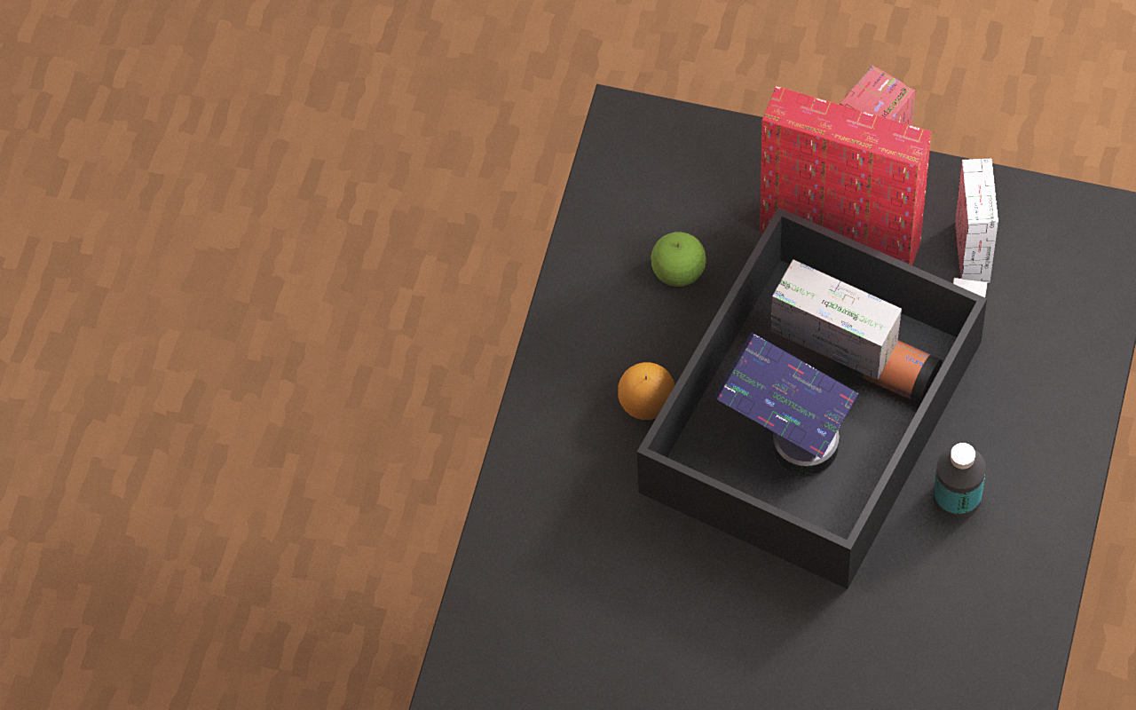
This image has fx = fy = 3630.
Operator: closest to cam between the box at pixel (845, 171) and pixel (463, 423)?
Robot: the box at pixel (845, 171)
Operator: What distance is pixel (709, 374) from the camera at in metres?
Robot: 4.74 m
Operator: Range to the bottle at pixel (959, 481) in metres?
Robot: 4.58 m
Operator: Can you tell how far pixel (619, 388) is from the camera in metres?
Robot: 4.71 m
Operator: Pixel (30, 605) or pixel (991, 389): which one is farther away from the camera?
Robot: pixel (30, 605)
